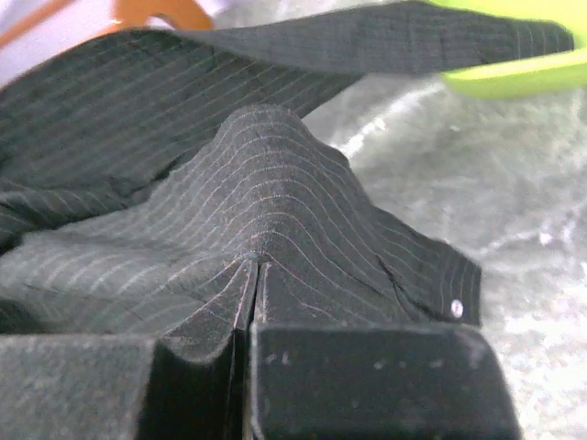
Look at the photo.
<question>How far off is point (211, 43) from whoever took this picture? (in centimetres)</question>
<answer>Roughly 32.2 cm from the viewpoint.</answer>
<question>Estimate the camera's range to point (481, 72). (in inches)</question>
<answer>13.2 in from the camera.</answer>
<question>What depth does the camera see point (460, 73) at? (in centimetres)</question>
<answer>I'd estimate 34.2 cm.</answer>
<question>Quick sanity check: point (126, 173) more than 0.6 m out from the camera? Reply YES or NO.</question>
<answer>NO</answer>
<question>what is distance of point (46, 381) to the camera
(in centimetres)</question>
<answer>3.0 cm from the camera.</answer>
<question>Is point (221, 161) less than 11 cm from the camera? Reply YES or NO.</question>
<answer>NO</answer>
